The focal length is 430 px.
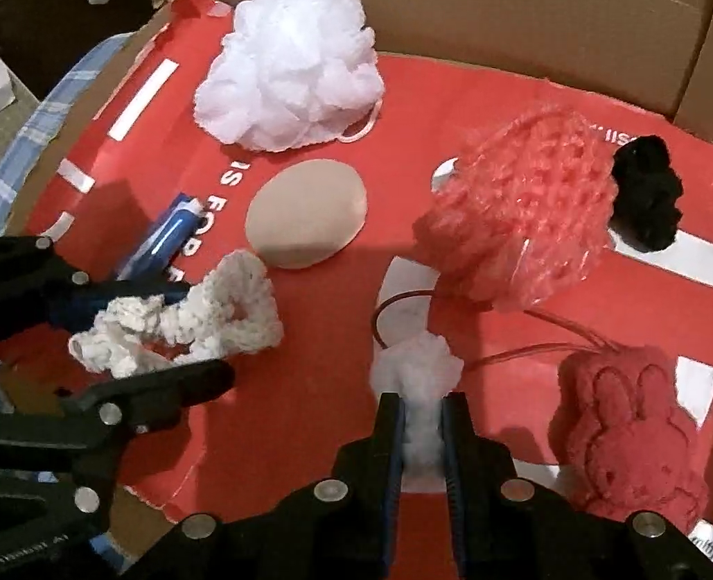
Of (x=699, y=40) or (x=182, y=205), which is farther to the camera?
(x=182, y=205)

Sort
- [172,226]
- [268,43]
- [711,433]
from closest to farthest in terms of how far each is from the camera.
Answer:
[711,433] < [268,43] < [172,226]

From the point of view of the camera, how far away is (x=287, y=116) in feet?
0.566

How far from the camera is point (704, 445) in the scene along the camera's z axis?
10.9 centimetres

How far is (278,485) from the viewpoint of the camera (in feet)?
0.477

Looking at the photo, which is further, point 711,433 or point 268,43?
point 268,43

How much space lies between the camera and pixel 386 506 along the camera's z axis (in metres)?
0.075

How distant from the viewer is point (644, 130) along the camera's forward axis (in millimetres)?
160

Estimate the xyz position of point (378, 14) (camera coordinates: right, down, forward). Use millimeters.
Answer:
(7, -147, 196)

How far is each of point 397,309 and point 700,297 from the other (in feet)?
0.405

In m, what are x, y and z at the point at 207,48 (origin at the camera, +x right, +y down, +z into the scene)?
(-0.097, -0.147, 0.223)

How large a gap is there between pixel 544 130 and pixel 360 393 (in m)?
0.110

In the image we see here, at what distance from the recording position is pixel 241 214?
0.201m

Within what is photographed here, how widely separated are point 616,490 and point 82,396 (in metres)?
0.157

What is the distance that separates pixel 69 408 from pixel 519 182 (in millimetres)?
147

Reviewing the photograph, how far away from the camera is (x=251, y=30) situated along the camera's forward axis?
0.162 meters

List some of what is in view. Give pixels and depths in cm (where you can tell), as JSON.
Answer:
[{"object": "blue-and-white tube", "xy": [163, 237], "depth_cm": 19.1}, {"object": "dark red rabbit-shaped plush sponge", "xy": [631, 431], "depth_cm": 9.8}, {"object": "small white fluffy tuft", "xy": [420, 379], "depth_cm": 12.4}, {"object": "coral-red net pouf", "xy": [520, 216]}, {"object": "black fuzzy scrunchie", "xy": [648, 192], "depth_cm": 12.5}, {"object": "white mesh bath pouf", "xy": [292, 64]}]

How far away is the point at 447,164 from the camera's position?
0.588 ft
